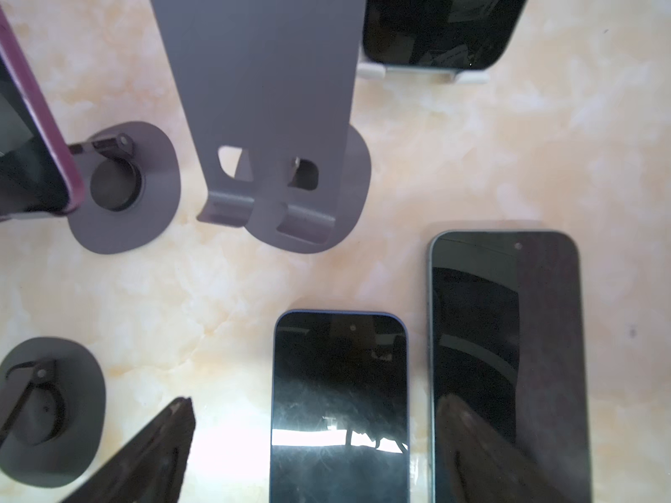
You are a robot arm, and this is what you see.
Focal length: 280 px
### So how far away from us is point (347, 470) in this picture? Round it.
15 centimeters

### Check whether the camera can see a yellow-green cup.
nope

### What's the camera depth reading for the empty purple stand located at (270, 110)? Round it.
9 centimeters

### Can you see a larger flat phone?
yep

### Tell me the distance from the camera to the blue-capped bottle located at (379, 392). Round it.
blue-capped bottle not found

